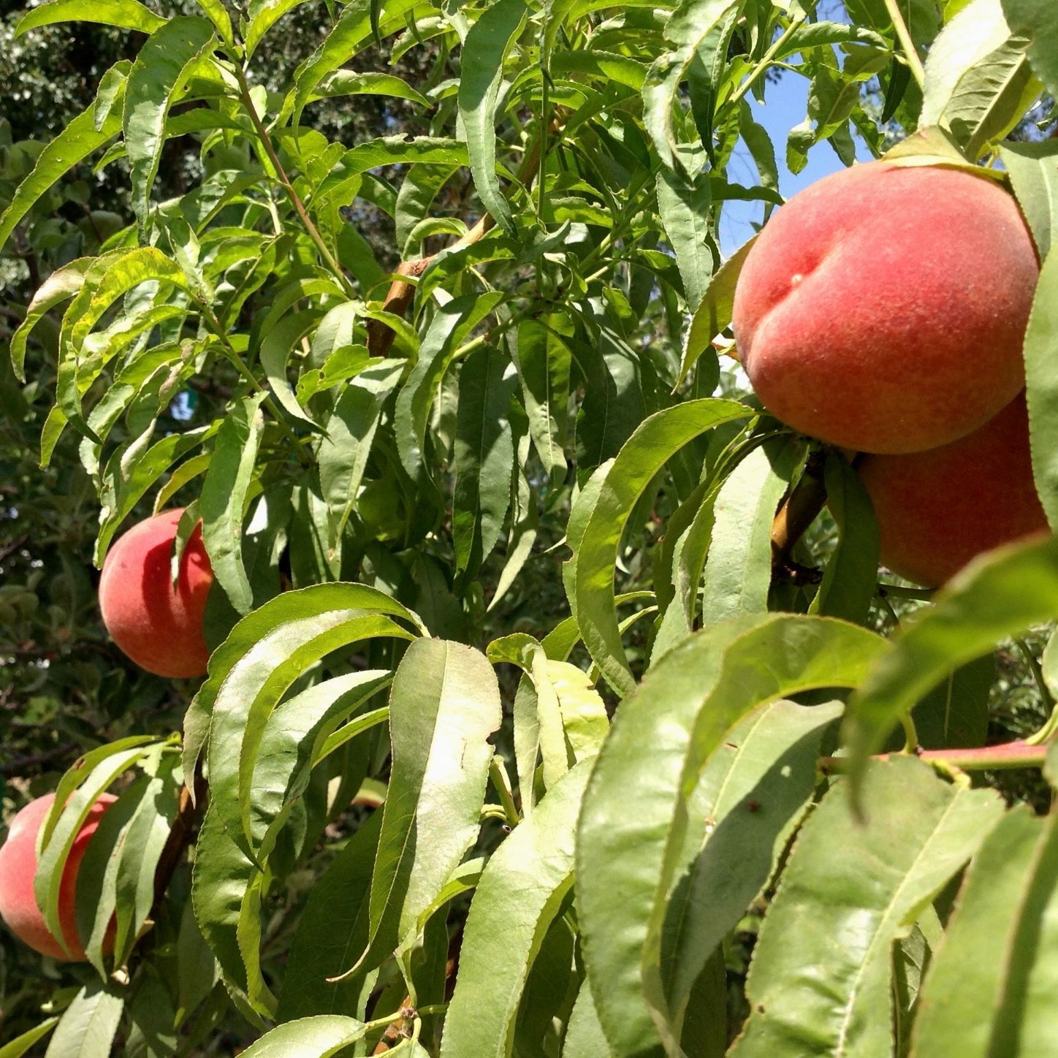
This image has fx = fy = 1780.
Q1. The ripe peach at (888,306) width?
a: 4 cm
b: 8 cm
A1. b

